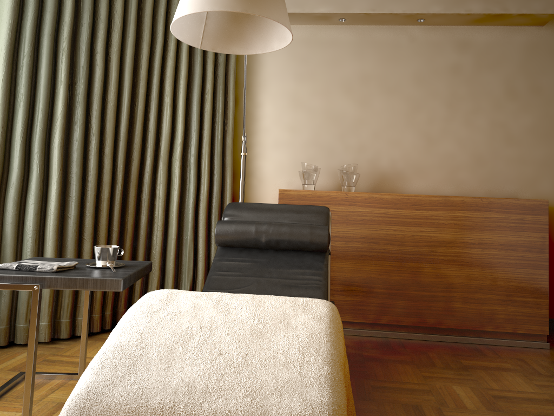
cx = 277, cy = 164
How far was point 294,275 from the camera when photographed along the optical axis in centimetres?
223

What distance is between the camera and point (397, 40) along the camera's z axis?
356 centimetres

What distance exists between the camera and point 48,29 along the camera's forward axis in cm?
262

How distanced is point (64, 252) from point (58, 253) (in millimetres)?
47

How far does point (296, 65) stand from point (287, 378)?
2.83 m

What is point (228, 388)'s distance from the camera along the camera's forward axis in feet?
3.46

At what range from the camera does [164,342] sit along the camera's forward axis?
1.20 metres

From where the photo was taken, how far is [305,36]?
3.63 meters

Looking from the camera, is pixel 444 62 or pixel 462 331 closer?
pixel 462 331

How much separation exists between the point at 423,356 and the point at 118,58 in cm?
246

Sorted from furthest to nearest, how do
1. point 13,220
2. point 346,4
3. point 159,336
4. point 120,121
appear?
1. point 346,4
2. point 120,121
3. point 13,220
4. point 159,336

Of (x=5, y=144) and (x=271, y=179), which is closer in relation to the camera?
(x=5, y=144)

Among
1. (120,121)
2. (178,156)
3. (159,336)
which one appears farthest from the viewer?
(178,156)

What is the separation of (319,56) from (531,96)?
1554 mm

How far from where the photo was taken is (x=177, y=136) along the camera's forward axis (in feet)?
10.4

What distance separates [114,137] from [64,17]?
2.41ft

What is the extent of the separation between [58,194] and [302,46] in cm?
202

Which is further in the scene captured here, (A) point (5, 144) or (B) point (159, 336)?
(A) point (5, 144)

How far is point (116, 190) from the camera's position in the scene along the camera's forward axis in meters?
2.88

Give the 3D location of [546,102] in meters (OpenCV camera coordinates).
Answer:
(1.93, -0.45, 3.42)

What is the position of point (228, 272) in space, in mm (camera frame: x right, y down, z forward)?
(-230, 507, 2248)

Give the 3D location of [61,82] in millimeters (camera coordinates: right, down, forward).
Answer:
(-1194, -457, 2653)

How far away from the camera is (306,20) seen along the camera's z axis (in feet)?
11.7
